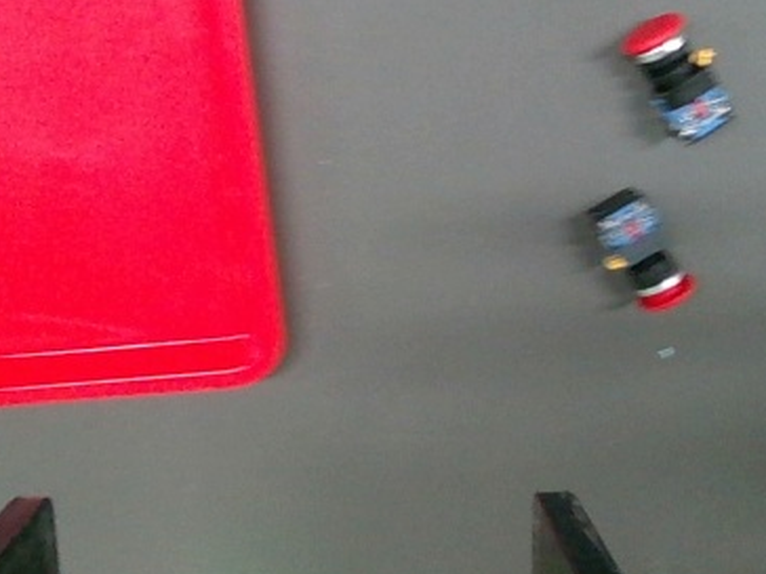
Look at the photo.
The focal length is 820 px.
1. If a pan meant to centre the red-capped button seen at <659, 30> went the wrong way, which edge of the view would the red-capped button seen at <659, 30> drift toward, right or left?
Right.
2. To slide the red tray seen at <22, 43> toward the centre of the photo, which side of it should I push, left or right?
Left.
